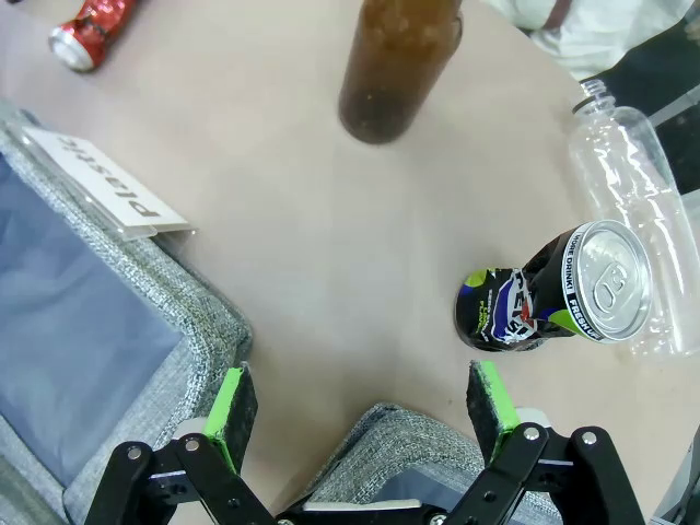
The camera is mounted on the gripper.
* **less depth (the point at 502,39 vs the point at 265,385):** the point at 265,385
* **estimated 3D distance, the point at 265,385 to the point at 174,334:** 2.6 inches
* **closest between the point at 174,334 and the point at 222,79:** the point at 174,334
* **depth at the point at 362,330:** 10.1 inches
